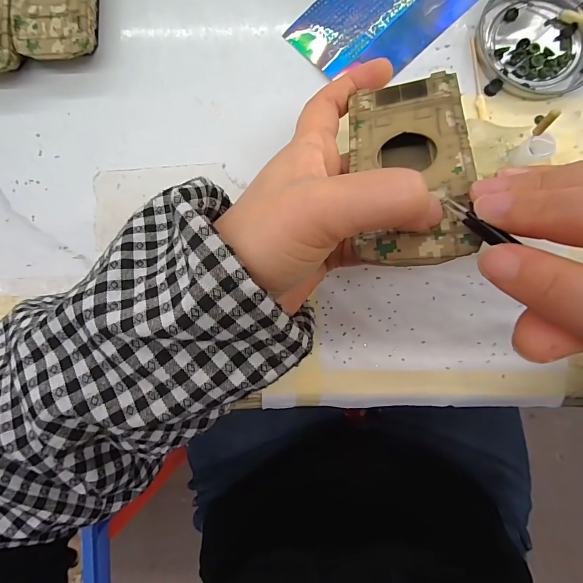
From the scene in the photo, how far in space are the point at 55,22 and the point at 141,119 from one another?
0.075m

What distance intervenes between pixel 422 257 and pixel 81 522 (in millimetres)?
211

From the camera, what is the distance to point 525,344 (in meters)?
0.113

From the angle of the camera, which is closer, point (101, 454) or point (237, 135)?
point (101, 454)

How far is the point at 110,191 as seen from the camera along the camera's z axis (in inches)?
8.53

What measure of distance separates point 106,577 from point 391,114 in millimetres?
651

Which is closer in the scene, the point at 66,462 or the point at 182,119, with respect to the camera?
the point at 66,462

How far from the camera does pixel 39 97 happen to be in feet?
0.696

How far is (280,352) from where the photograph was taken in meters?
0.135

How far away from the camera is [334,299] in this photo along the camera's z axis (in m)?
0.221

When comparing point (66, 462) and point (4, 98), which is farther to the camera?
point (4, 98)

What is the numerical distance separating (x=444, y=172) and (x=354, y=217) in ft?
0.201

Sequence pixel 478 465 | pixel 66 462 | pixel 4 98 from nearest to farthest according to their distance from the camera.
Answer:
1. pixel 66 462
2. pixel 4 98
3. pixel 478 465

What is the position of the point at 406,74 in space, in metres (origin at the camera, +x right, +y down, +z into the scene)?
(0.076, -0.147, 0.227)

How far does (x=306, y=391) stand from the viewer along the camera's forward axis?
0.222m

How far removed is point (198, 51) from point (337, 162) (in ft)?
0.483

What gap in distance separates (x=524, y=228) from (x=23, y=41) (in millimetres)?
294

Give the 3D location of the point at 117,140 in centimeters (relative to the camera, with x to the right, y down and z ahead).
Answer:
(-12.0, -10.3, 21.7)

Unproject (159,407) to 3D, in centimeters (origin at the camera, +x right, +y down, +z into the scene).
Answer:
(-5.0, 4.3, 12.8)

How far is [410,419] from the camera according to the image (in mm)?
420

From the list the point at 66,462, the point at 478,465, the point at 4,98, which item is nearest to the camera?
the point at 66,462

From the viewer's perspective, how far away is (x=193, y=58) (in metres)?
0.219

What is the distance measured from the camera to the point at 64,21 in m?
0.193
